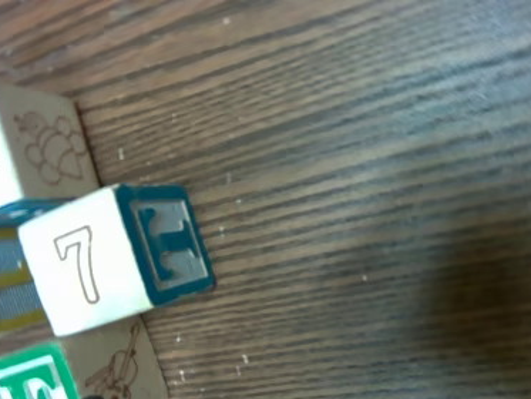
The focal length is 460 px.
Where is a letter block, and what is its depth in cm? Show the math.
Position in the image: (114, 248)
Opposite edges: (95, 193), (136, 312)
Size in pixels = sqrt((136 - 95)^2 + (312 - 193)^2) = 126 px
Physical size ≈ 2.9 cm
Distance from the camera = focal length * physical size / size in pixels = 460 * 2.9 / 126 = 10.6 cm
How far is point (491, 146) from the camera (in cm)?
10.9
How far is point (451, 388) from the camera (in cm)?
11.9
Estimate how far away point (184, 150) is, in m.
0.13
